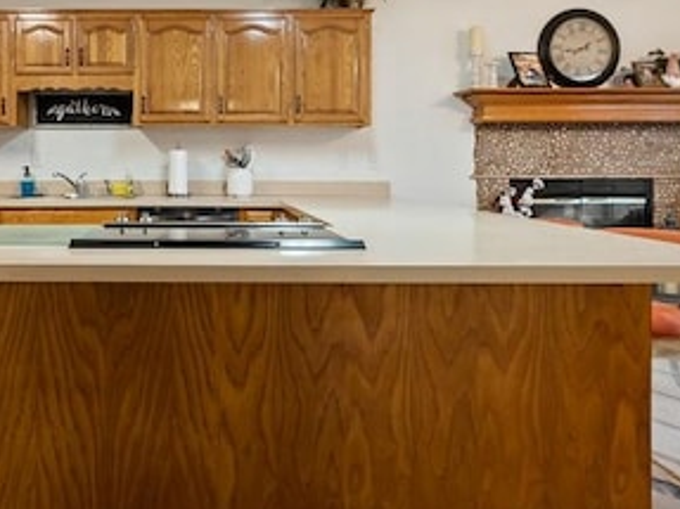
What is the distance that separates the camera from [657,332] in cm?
242

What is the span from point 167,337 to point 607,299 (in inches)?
39.8

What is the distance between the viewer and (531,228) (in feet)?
7.11

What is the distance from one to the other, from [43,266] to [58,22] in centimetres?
311

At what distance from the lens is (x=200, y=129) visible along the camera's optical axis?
4.34m

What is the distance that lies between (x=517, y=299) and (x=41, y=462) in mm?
1159

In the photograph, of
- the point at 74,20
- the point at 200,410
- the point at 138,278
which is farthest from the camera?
the point at 74,20

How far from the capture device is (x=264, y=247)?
1517 mm

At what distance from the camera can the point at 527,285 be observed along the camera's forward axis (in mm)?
1639

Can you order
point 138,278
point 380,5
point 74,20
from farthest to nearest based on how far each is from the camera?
point 380,5 > point 74,20 > point 138,278

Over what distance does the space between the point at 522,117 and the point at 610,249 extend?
3050 millimetres

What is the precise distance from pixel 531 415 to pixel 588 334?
0.74 ft

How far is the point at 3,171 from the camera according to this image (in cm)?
408

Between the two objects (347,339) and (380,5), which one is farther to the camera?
(380,5)

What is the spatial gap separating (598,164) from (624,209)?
0.36m

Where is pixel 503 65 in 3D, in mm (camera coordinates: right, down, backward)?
(1041, -1280, -4672)

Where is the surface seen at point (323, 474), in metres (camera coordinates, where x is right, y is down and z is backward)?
(-0.05, 0.51, -1.61)

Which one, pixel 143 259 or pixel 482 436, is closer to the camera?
pixel 143 259

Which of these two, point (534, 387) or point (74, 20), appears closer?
point (534, 387)

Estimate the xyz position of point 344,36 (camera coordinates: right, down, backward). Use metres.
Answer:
(0.00, -1.36, -4.14)

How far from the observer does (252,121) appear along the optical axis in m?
4.06

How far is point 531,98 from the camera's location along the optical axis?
452cm

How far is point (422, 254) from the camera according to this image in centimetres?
150
